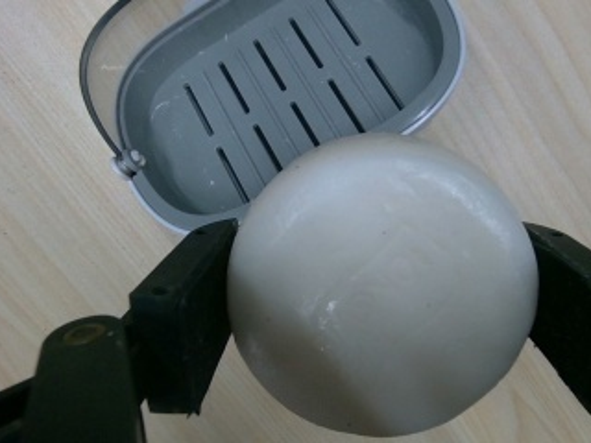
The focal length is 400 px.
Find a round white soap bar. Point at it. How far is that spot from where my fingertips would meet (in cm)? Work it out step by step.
Where the fingertips would meet: pixel (370, 252), depth ≈ 11.2 cm
Round white soap bar: pixel (385, 272), depth ≈ 7.6 cm
Forward = object depth − fingertip depth = 7.6 − 11.2 = -3.6 cm
Right of the fingertips ≈ 0.0 cm
Down from the fingertips ≈ 0.1 cm
Total distance = √(forward² + right² + down²) = √((-3.6)² + 0.0² + 0.1²) = 3.6 cm
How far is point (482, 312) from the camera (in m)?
0.08
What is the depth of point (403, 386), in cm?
8.0
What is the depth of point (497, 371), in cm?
8.1
